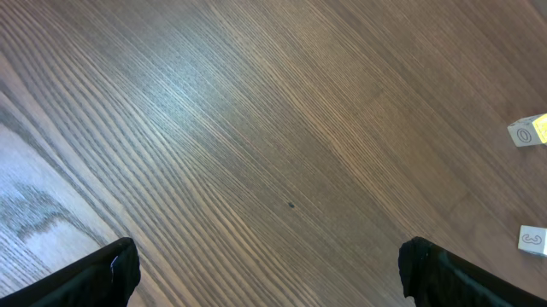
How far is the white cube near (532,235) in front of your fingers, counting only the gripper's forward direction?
18.6 cm
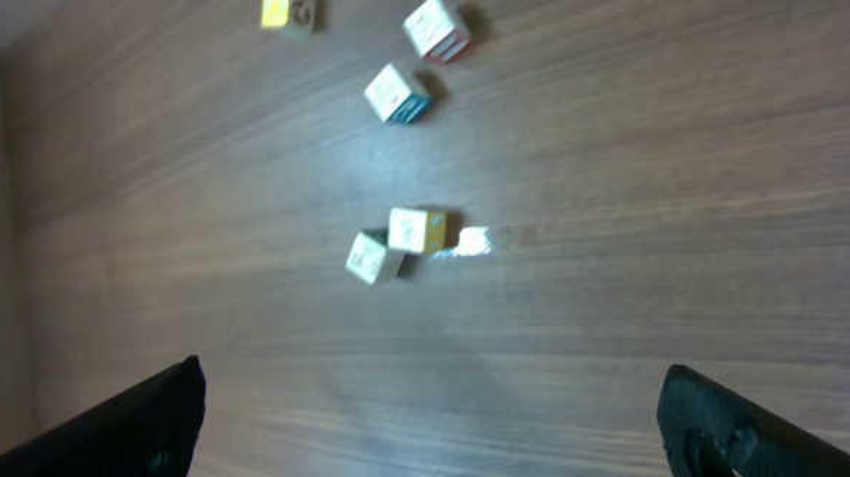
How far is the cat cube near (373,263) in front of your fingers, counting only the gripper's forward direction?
23.1 cm
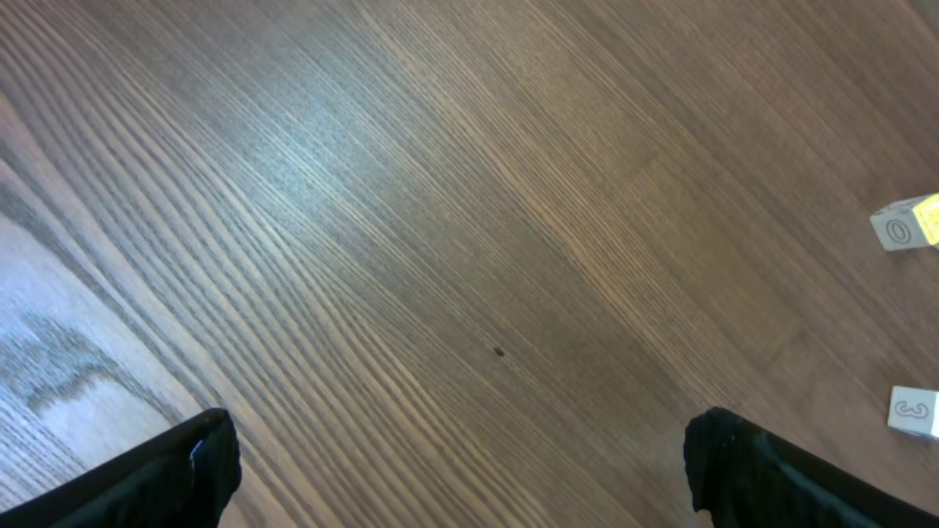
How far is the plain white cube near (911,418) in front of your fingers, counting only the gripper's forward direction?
18.1 cm
